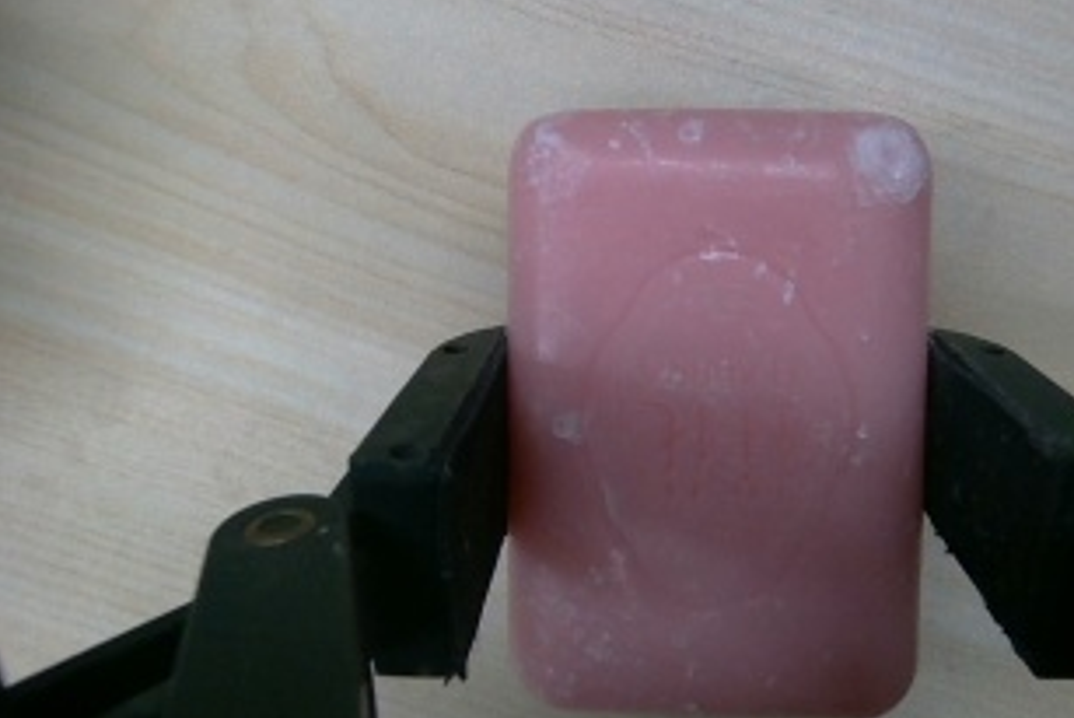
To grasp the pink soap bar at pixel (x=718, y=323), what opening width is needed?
4.7 cm

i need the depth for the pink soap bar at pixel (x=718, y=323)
8.4 cm

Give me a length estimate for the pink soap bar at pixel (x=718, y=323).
6.8 cm

